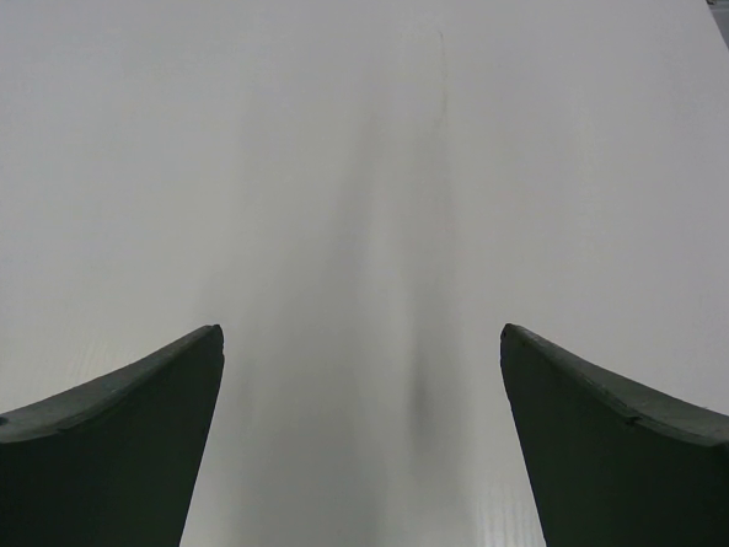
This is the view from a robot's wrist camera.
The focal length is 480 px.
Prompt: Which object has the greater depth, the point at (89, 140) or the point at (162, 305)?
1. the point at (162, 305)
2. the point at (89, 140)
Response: 2. the point at (89, 140)

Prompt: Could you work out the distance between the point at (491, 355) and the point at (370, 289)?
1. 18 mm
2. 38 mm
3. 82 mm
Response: 3. 82 mm

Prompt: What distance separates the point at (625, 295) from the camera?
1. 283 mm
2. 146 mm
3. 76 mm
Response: 1. 283 mm

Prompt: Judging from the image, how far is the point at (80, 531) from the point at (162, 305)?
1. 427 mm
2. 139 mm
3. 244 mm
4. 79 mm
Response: 3. 244 mm

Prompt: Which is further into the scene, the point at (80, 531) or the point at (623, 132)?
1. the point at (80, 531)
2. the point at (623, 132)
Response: 2. the point at (623, 132)

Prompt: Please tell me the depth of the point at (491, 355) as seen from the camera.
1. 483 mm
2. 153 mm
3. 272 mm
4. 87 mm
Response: 3. 272 mm

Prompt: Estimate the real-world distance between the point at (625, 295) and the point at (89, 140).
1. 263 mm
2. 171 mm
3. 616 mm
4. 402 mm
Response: 4. 402 mm

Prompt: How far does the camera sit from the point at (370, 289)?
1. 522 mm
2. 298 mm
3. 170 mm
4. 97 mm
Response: 2. 298 mm

